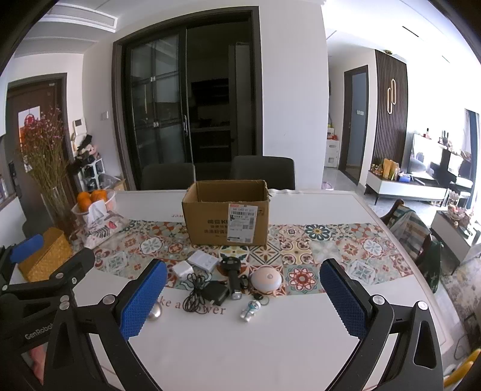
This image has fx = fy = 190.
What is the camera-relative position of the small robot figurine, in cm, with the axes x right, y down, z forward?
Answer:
(2.4, 20.7, 35.0)
